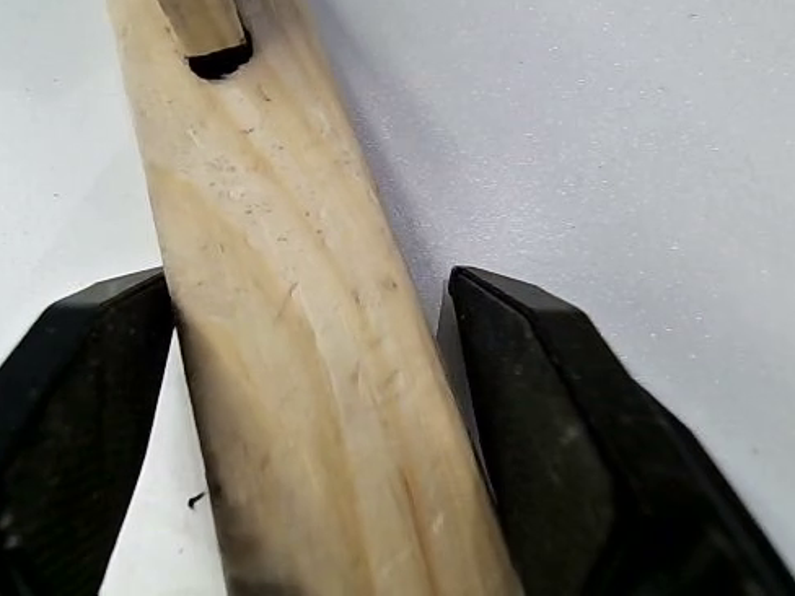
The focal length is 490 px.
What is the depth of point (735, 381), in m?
0.087
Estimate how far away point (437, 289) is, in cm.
9.8
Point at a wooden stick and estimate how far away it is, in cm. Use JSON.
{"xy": [344, 474], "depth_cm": 7.1}
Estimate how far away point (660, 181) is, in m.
0.100
